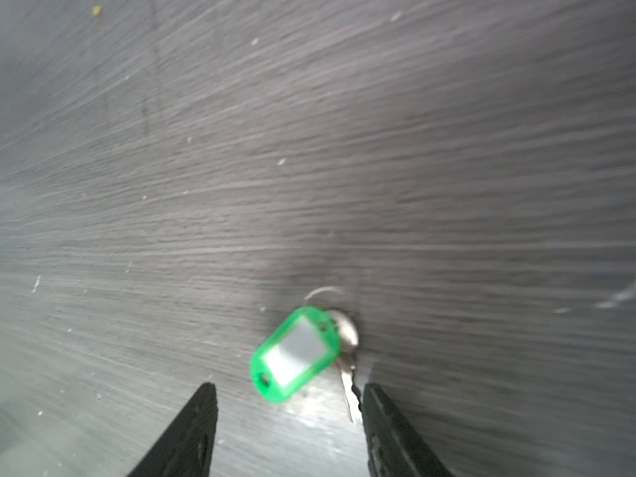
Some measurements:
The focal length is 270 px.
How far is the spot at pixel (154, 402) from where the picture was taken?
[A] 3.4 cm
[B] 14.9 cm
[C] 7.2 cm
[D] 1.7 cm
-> B
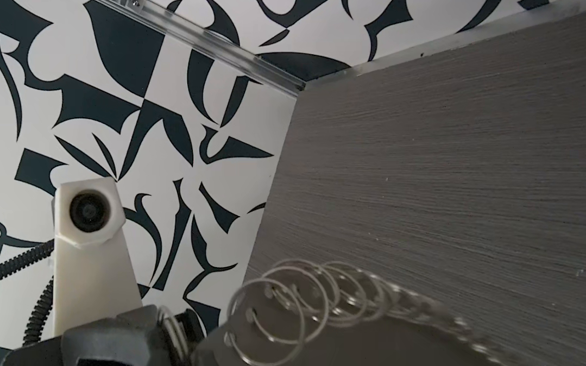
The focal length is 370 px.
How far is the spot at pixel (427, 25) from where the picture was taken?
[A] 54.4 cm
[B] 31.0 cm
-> A
